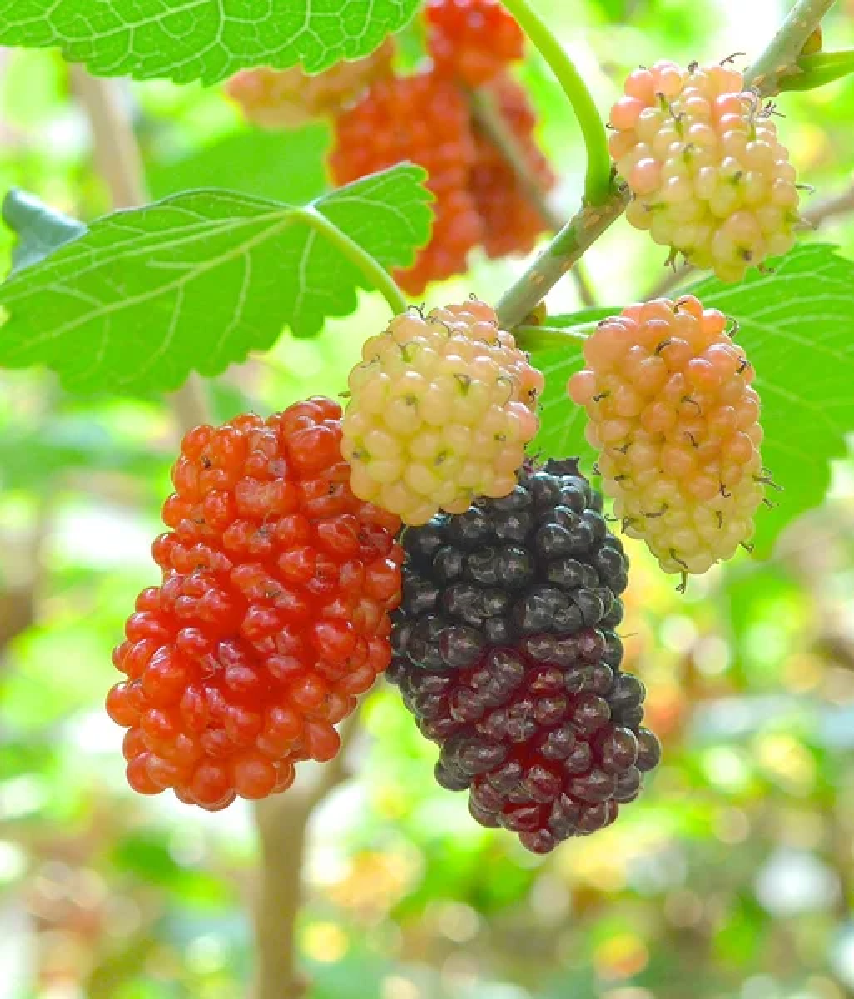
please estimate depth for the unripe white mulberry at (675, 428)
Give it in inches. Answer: 4.7 in
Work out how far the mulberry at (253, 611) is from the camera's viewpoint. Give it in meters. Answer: 0.118 m
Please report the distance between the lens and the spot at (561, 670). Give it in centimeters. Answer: 12.1 cm
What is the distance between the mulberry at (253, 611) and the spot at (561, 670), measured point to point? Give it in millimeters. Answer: 21 mm
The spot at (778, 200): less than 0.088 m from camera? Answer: No
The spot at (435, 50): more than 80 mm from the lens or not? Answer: Yes
